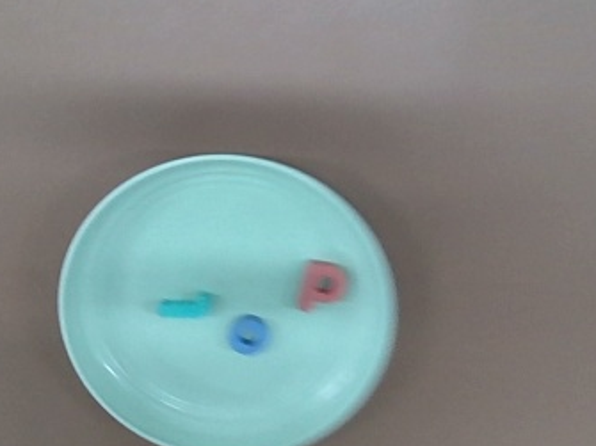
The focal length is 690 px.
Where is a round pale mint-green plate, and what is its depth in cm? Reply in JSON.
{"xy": [228, 228], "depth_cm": 41.7}
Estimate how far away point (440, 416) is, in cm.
45.5
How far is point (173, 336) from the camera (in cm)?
44.0
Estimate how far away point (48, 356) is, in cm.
45.5
